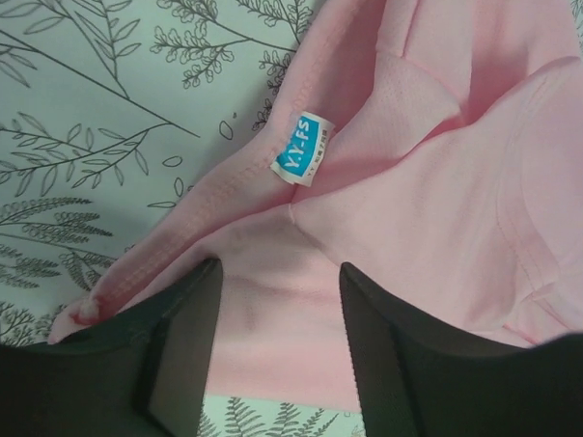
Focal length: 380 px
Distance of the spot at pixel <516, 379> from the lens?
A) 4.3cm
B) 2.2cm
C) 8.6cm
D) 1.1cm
A)
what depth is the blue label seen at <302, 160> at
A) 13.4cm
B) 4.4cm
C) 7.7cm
A)
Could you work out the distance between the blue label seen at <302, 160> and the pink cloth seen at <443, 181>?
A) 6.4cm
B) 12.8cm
A)
